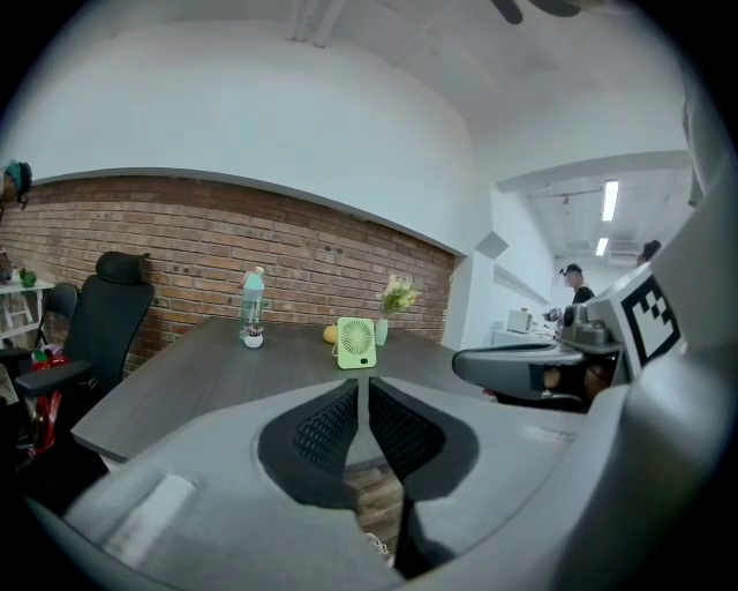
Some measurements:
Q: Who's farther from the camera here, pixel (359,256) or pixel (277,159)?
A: Pixel (359,256)
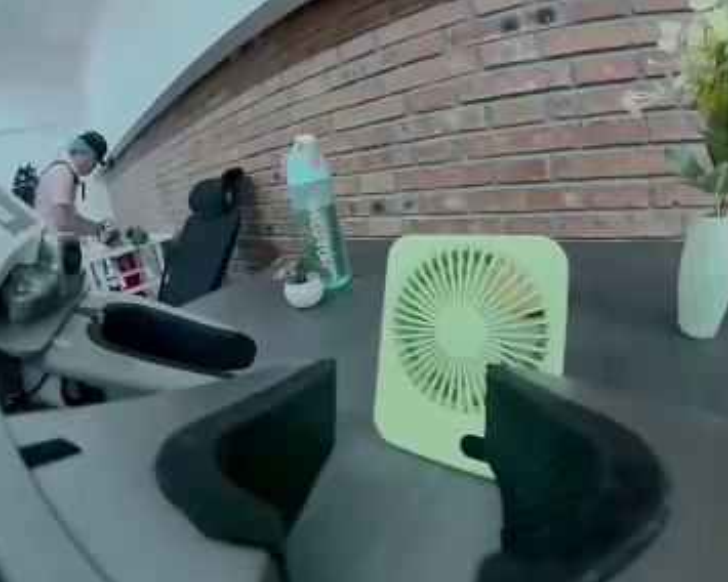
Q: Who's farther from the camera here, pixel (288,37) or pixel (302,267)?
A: Pixel (288,37)
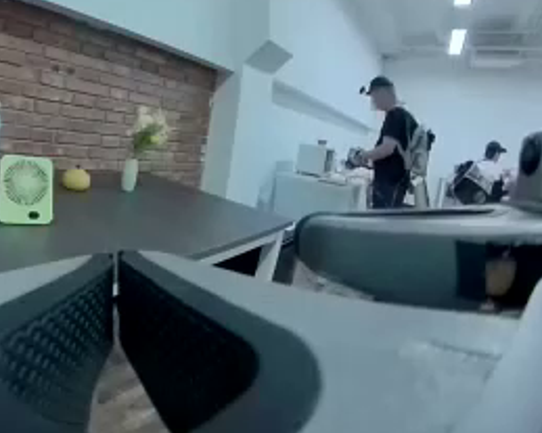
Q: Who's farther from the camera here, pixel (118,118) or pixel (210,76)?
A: Pixel (210,76)
